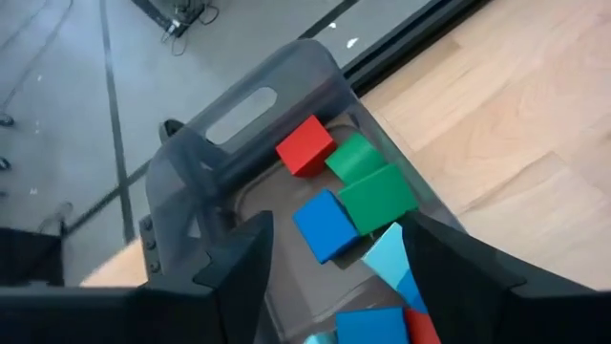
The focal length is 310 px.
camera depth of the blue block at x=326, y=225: 7.6 inches
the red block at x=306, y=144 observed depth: 8.8 inches
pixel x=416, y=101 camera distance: 8.8 inches
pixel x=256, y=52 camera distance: 65.2 inches
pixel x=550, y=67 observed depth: 7.6 inches
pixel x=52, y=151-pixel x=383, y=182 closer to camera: Pixel x=383, y=182
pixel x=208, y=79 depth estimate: 69.0 inches
